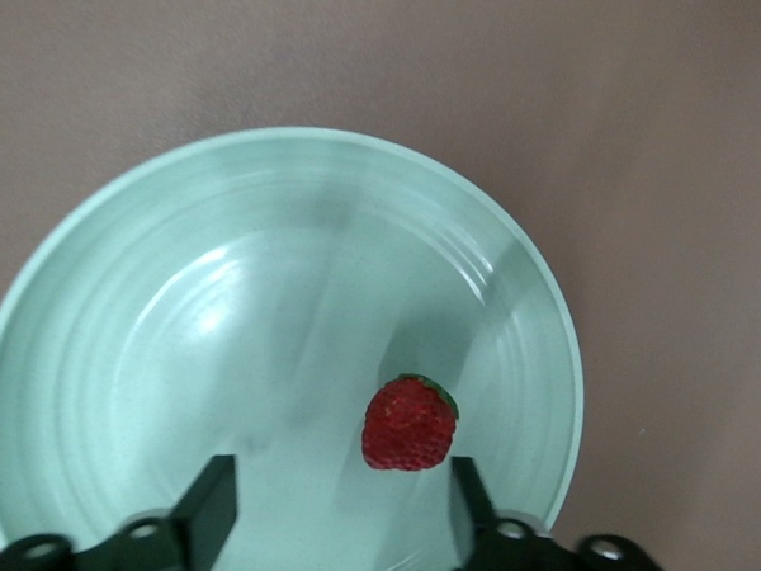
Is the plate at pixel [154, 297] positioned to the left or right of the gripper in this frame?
left

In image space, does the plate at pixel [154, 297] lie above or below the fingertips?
above

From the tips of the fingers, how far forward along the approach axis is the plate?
0.7 cm

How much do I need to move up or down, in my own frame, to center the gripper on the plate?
up: 6.0 cm

